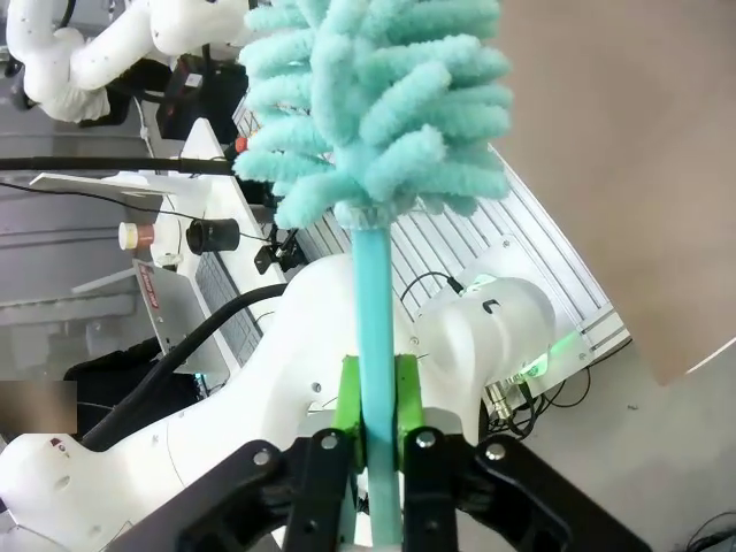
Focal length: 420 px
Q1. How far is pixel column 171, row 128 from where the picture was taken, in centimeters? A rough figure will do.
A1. roughly 206cm

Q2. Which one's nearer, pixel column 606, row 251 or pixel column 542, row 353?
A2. pixel column 606, row 251

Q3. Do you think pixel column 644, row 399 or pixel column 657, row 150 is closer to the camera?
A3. pixel column 657, row 150

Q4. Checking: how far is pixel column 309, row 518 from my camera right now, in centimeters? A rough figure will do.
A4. roughly 8cm

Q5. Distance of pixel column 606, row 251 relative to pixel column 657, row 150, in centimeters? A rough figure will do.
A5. roughly 13cm

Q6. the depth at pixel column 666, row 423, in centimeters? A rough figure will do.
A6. roughly 100cm

